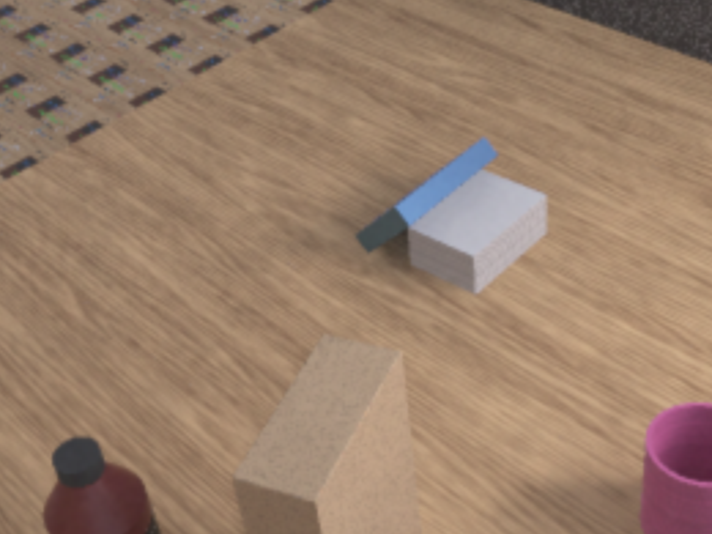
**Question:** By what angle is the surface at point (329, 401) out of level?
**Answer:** roughly 0°

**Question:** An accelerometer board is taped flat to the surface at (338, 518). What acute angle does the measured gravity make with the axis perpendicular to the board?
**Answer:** roughly 90°

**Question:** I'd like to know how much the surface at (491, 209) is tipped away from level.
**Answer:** roughly 0°

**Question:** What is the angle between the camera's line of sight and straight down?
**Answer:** roughly 51°

